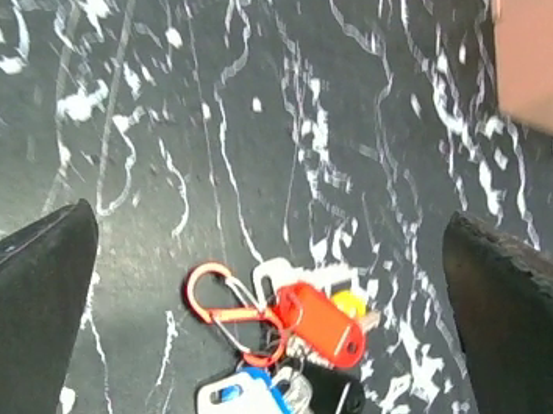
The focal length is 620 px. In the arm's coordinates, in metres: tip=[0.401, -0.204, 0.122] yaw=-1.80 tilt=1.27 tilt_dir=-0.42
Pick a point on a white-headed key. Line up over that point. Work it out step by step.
White-headed key: at (224, 406)
Where the gripper would land: (125, 274)
Error right in the picture ≈ 0.044 m
Error up in the picture ≈ -0.049 m
Picture right, in the arm's axes = (cos(yaw), sin(yaw)) = (cos(-1.80), sin(-1.80)) = (-0.227, -0.974)
Picture up, in the arm's axes = (-sin(yaw), cos(yaw)) = (0.974, -0.227)
Move = error right × picture right + error up × picture up = 0.044 × (-0.227, -0.974) + (-0.049) × (0.974, -0.227) = (-0.058, -0.032) m
Target = tip + move = (0.401, -0.204) + (-0.058, -0.032) = (0.343, -0.236) m
Distance to move = √((-0.058)² + (-0.032)²) = 0.066 m
Lined up to begin with (within 0.02 m)? 0.066 ≥ 0.02, so no
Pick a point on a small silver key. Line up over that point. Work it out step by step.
Small silver key: at (296, 396)
Where the gripper would land: (125, 274)
Error right in the picture ≈ 0.077 m
Error up in the picture ≈ -0.046 m
Picture right, in the arm's axes = (cos(yaw), sin(yaw)) = (cos(-1.80), sin(-1.80)) = (-0.227, -0.974)
Picture up, in the arm's axes = (-sin(yaw), cos(yaw)) = (0.974, -0.227)
Move = error right × picture right + error up × picture up = 0.077 × (-0.227, -0.974) + (-0.046) × (0.974, -0.227) = (-0.062, -0.065) m
Target = tip + move = (0.401, -0.204) + (-0.062, -0.065) = (0.339, -0.269) m
Distance to move = √((-0.062)² + (-0.065)²) = 0.090 m
Lined up to begin with (within 0.02 m)? 0.090 ≥ 0.02, so no
